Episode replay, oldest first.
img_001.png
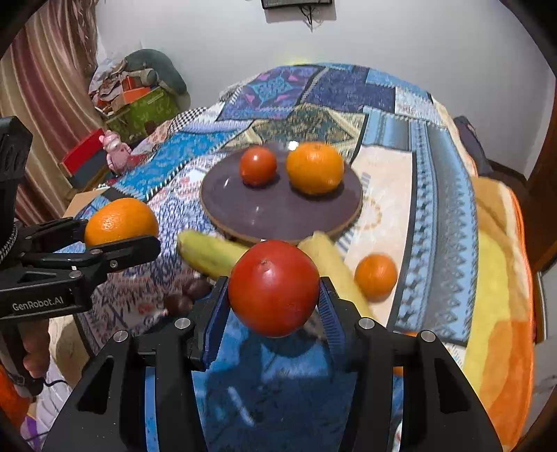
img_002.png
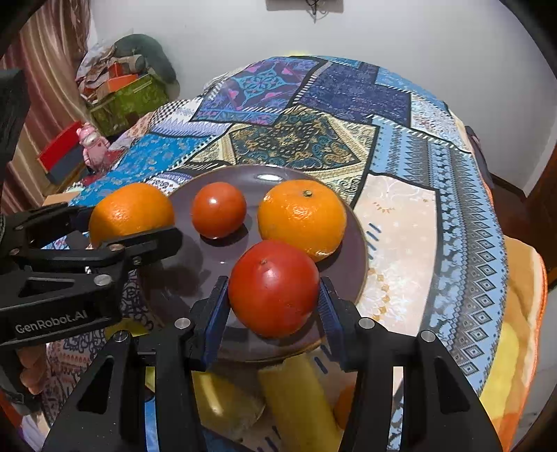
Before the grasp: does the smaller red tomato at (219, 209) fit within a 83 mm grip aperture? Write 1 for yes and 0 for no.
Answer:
1
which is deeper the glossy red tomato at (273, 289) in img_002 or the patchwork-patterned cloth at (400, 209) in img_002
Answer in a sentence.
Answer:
Of the glossy red tomato at (273, 289) in img_002 and the patchwork-patterned cloth at (400, 209) in img_002, the one farther from the camera is the patchwork-patterned cloth.
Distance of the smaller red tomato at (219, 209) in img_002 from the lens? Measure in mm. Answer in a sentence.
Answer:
The smaller red tomato at (219, 209) in img_002 lies at roughly 161 mm from the camera.
